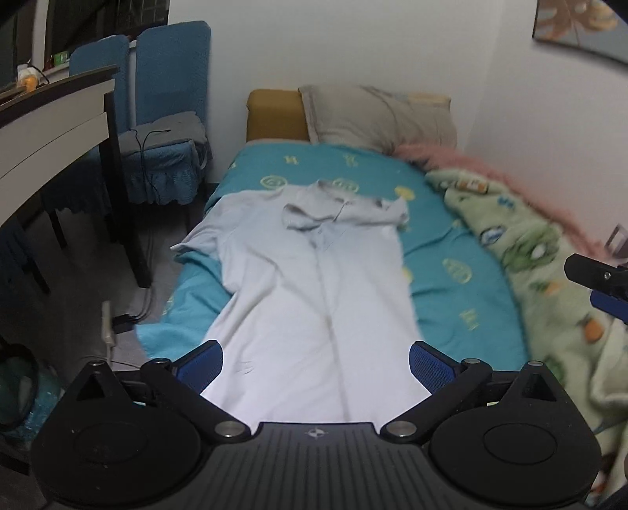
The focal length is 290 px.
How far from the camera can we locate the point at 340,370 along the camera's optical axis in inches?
14.88

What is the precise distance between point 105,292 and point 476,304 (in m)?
1.194

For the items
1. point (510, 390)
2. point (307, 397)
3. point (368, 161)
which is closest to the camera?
point (510, 390)

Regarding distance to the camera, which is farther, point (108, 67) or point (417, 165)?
point (417, 165)

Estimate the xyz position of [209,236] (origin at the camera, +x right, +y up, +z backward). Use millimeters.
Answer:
(-218, 68, -557)

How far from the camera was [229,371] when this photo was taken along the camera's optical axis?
357 millimetres

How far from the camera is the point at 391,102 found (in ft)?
3.429

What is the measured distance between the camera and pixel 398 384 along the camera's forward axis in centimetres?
36.0

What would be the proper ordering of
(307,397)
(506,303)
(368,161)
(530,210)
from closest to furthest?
1. (307,397)
2. (506,303)
3. (530,210)
4. (368,161)

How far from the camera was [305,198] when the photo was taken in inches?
26.68

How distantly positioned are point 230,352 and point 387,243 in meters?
0.374

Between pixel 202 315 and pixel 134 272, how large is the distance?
67.1 centimetres

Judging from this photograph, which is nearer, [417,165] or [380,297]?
[380,297]

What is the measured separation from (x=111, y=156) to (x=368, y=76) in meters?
1.092

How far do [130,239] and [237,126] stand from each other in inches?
29.73

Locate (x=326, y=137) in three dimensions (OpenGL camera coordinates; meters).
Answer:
(0.032, 0.510, -1.038)

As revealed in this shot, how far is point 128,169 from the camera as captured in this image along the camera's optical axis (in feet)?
2.821

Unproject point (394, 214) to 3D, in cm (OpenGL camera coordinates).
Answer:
(17.6, 12.9, -65.2)

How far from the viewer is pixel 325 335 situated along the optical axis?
0.423 metres

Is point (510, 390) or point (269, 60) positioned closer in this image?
point (510, 390)

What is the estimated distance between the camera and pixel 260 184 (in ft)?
2.467

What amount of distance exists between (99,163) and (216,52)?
70.2 cm

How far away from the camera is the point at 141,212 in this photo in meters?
1.183
